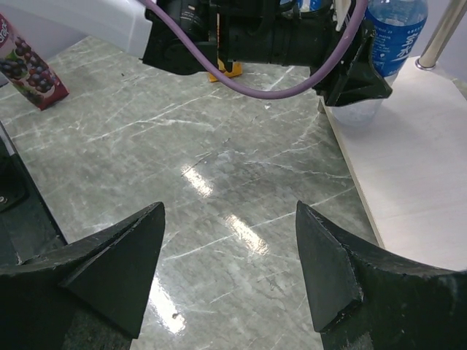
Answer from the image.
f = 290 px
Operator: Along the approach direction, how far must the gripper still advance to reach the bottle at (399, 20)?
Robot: 21.6 centimetres.
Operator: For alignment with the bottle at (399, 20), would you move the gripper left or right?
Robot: Right.
